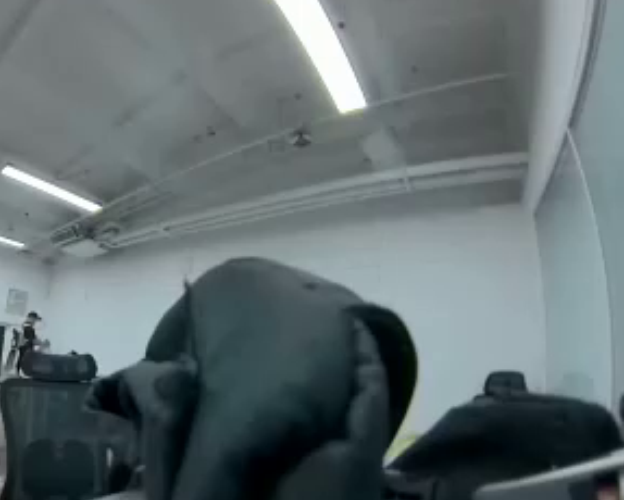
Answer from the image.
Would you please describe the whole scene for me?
This is an indoor room with white walls, a grey ceiling with exposed pipes, and bright strip lights. A large, dark, fabric-like shape fills the lower middle of the view, with a black mesh-backed chair to the left and more dark furniture to the right. A person in dark clothing can be seen in the background at the far left.
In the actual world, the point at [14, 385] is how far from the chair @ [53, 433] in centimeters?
27
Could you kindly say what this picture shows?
The picture shows an upward-tilted view of an office-like room, with a dark fabric-like shape in front, dark chairs nearby, and strip lights on the ceiling.
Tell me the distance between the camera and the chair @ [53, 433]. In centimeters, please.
93
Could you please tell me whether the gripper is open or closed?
No gripper is clearly visible.
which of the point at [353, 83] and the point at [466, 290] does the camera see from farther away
point at [466, 290]
